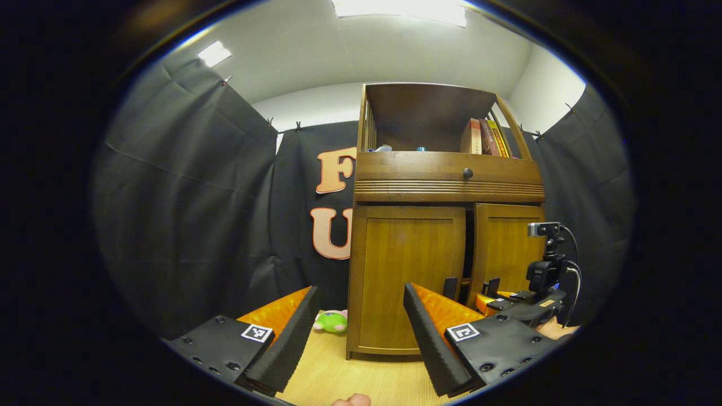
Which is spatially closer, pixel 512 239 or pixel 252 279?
pixel 512 239

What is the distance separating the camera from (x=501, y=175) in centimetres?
37.5

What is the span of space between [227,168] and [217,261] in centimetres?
50.1

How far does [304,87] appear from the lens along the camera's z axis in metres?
2.033

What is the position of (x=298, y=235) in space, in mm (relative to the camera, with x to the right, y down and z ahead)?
(-375, 205, 1041)

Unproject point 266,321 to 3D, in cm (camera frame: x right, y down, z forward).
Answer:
(-5.8, 8.1, 7.9)

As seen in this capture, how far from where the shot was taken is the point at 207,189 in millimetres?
572

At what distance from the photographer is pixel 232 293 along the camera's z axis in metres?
0.614

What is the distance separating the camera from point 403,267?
40.4 cm

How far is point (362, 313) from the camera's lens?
39.5 cm

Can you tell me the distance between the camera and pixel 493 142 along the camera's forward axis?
52.3 centimetres

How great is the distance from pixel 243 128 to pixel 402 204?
3.168 ft

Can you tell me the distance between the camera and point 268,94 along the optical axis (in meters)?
2.023

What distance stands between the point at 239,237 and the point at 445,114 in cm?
123.1

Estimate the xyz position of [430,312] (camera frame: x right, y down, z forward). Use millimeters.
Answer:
(48, 82, 96)

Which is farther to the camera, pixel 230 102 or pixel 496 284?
pixel 230 102

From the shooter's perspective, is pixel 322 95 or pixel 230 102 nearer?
pixel 230 102

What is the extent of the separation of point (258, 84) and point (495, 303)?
3.187 m

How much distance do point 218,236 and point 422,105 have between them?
3.778 ft

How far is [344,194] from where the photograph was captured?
0.948 m

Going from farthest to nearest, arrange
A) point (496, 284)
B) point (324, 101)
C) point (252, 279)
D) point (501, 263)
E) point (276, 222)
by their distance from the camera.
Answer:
point (324, 101) → point (276, 222) → point (252, 279) → point (501, 263) → point (496, 284)

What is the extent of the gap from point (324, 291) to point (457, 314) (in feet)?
3.377

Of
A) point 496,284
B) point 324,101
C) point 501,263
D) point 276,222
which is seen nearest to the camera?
point 496,284
